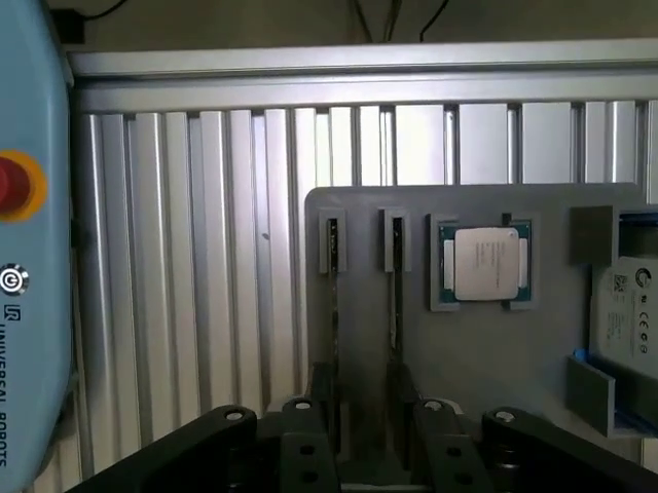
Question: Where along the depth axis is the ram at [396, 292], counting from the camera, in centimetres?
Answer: About 22.8 cm.

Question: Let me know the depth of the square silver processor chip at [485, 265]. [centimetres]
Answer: 23.4 cm from the camera.

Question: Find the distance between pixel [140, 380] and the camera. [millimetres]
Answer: Roughly 261 mm.

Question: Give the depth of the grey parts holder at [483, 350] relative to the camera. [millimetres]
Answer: Estimated at 250 mm.

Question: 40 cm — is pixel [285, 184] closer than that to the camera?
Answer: yes

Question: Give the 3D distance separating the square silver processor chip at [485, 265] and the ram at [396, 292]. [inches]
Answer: It's about 2.2 in.

